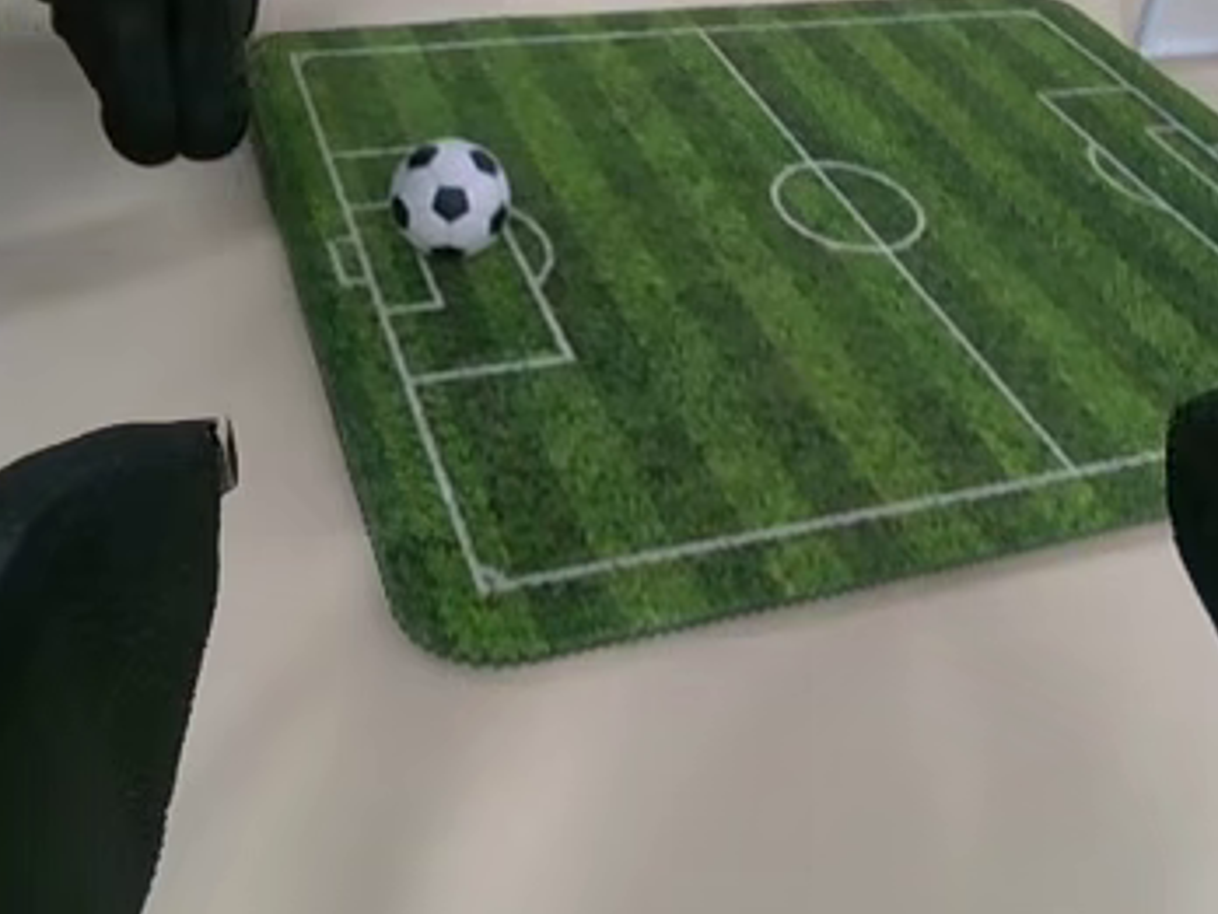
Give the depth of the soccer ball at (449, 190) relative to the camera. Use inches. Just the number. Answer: 10.2
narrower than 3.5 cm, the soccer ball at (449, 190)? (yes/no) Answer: Yes.
